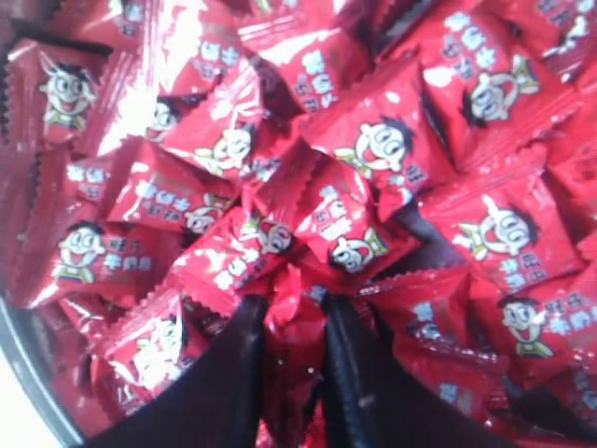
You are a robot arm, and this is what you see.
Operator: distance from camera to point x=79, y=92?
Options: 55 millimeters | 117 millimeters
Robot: 117 millimeters
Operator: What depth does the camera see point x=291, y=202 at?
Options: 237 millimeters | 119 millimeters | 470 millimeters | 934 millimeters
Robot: 119 millimeters
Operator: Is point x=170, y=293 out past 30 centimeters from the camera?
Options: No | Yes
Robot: No
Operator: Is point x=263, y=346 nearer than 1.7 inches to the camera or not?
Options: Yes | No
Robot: No
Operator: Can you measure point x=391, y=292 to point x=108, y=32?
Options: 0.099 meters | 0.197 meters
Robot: 0.099 meters
